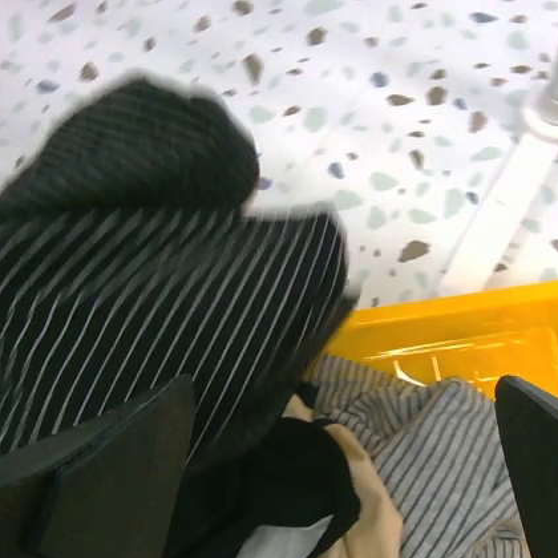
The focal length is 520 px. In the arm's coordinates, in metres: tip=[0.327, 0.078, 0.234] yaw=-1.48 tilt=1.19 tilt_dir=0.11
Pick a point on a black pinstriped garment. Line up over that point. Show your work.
Black pinstriped garment: pixel (113, 277)
Going straight down, the gripper lands at: (365, 444)
Offset right in the image: about -0.066 m
Offset up in the image: about 0.030 m
Image right, in the arm's axes = (cos(yaw), sin(yaw)) = (cos(-1.48), sin(-1.48)) = (0.091, -0.996)
Image up, in the arm's axes = (-sin(yaw), cos(yaw)) = (0.996, 0.091)
Move = offset right * image right + offset up * image up = -0.066 * (0.091, -0.996) + 0.030 * (0.996, 0.091) = (0.024, 0.068) m
New position = tip + move = (0.327, 0.078) + (0.024, 0.068) = (0.351, 0.146) m
Length of the move = sqrt(0.024^2 + 0.068^2) = 0.072 m
Lined up before the move (within 0.02 m)? 0.072 >= 0.02, so no
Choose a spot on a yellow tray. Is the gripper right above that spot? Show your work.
Yellow tray: pixel (549, 334)
Going straight down, the gripper lands at: (365, 444)
Offset right in the image: about 0.130 m
Offset up in the image: about 0.078 m
Image right, in the arm's axes = (cos(yaw), sin(yaw)) = (cos(-1.48), sin(-1.48)) = (0.091, -0.996)
Image up, in the arm's axes = (-sin(yaw), cos(yaw)) = (0.996, 0.091)
Move = offset right * image right + offset up * image up = 0.130 * (0.091, -0.996) + 0.078 * (0.996, 0.091) = (0.090, -0.122) m
New position = tip + move = (0.327, 0.078) + (0.090, -0.122) = (0.417, -0.044) m
Length of the move = sqrt(0.090^2 + (-0.122)^2) = 0.152 m
Lined up (within 0.02 m)? 0.152 >= 0.02, so no
